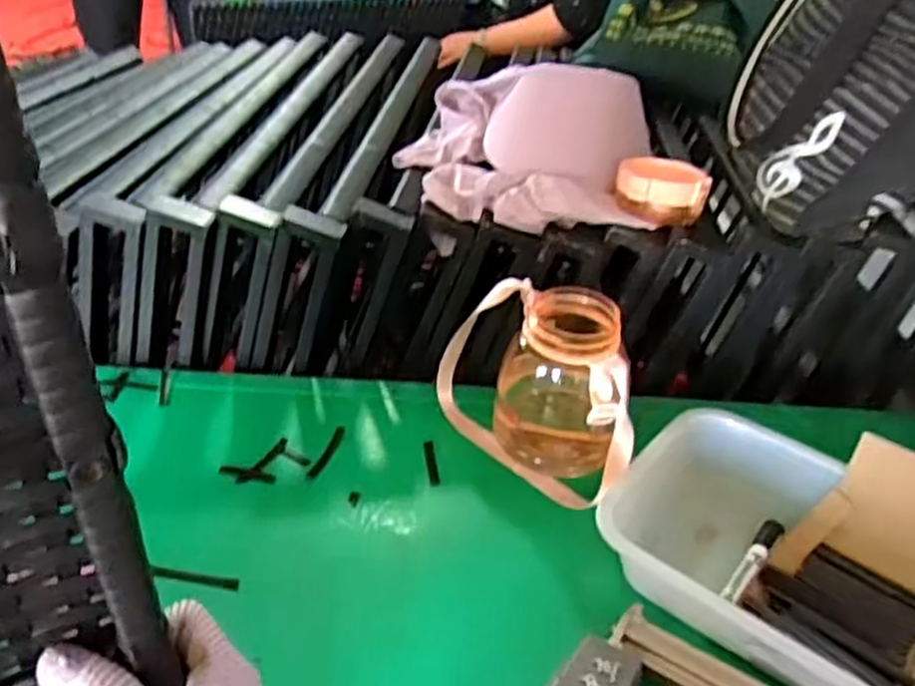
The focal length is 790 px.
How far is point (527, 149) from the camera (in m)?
0.79
